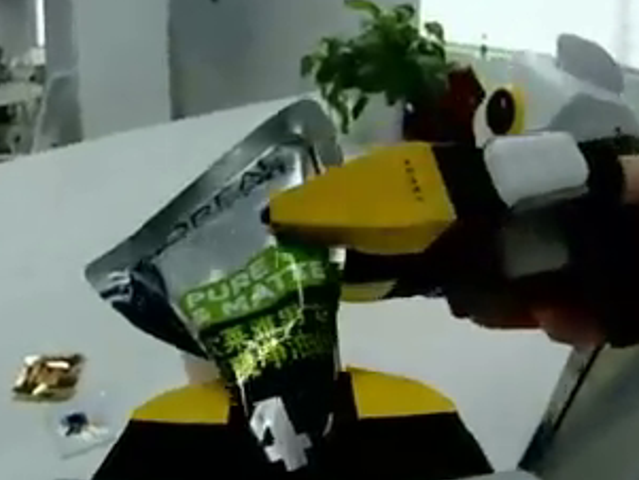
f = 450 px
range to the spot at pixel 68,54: 2364 millimetres
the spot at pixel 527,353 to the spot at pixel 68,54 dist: 2948 millimetres
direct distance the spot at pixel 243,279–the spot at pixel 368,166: 46 millimetres
